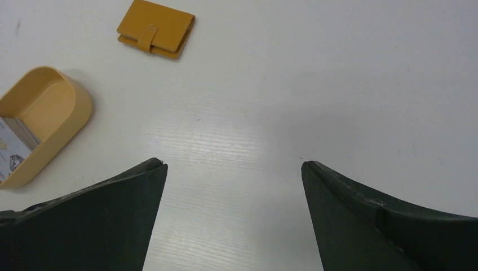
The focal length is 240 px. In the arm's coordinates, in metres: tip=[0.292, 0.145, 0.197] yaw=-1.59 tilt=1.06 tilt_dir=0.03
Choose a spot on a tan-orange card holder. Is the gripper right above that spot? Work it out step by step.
Tan-orange card holder: pixel (155, 27)
Where the gripper would land: (248, 173)
Offset right in the image ≈ -0.140 m
Offset up in the image ≈ 0.218 m
Image right, in the arm's axes = (cos(yaw), sin(yaw)) = (cos(-1.59), sin(-1.59)) = (-0.019, -1.000)
Image up, in the arm's axes = (-sin(yaw), cos(yaw)) = (1.000, -0.019)
Move = offset right × image right + offset up × image up = -0.140 × (-0.019, -1.000) + 0.218 × (1.000, -0.019) = (0.221, 0.136) m
New position = tip + move = (0.292, 0.145) + (0.221, 0.136) = (0.513, 0.281) m
Distance to move = √(0.221² + 0.136²) = 0.259 m
Lined up (within 0.02 m)? 0.259 ≥ 0.02, so no
